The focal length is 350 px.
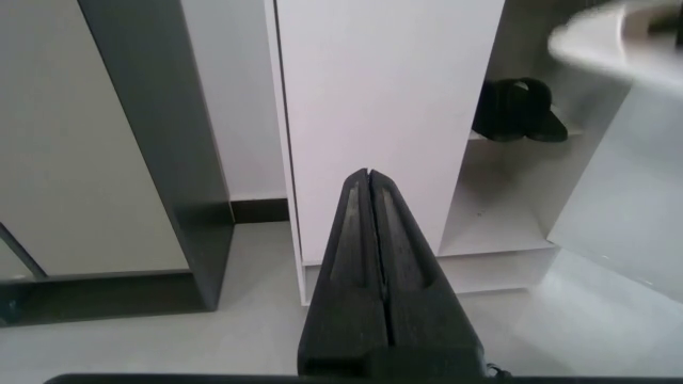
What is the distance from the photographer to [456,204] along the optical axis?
0.72m

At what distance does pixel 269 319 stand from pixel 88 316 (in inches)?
13.33

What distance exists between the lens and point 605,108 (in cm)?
50.3

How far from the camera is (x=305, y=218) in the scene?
53.1cm

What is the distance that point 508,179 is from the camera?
775 millimetres

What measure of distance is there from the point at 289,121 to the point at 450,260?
0.46 m

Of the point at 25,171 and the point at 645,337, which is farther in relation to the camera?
the point at 645,337

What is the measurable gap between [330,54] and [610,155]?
1.402 feet

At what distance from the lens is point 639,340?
661mm

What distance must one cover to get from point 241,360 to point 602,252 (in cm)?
64.3

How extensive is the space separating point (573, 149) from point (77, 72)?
2.269ft

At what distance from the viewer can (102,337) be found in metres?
0.65

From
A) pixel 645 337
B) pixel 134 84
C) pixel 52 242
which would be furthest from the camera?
pixel 645 337

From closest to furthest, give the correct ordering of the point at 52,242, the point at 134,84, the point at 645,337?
the point at 134,84
the point at 52,242
the point at 645,337

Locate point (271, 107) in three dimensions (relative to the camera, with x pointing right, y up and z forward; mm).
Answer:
(-130, 176, 694)

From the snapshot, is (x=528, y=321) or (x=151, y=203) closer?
(x=151, y=203)

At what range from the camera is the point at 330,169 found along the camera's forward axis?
0.48m

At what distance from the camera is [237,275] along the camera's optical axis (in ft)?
2.49

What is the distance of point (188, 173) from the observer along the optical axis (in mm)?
577

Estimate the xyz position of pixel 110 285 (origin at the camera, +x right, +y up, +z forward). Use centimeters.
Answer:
(-43.4, -16.9, 67.6)

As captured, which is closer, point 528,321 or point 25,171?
point 25,171

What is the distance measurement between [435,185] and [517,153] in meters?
0.35

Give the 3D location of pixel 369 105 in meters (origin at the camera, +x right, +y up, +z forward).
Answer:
(0.038, 0.110, 0.422)
